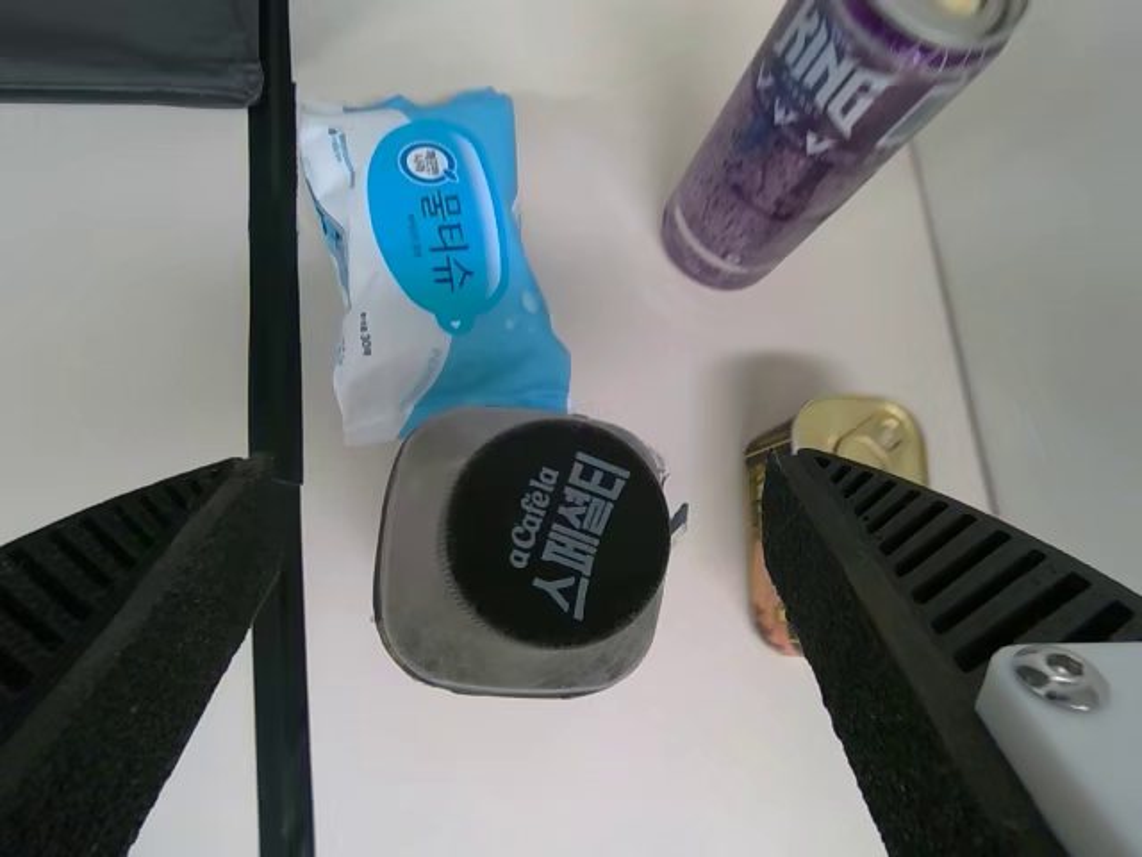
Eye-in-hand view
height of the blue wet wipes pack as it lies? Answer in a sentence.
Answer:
It's 5.8 centimeters tall.
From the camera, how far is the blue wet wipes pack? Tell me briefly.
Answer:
Maybe 24.2 centimeters.
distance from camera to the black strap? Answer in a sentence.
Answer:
It's 24.6 centimeters away.
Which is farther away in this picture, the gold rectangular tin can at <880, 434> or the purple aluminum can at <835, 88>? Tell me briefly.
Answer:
Farther: the gold rectangular tin can
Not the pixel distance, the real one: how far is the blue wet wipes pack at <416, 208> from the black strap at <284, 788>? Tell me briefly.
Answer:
Close to 20.9 centimeters.
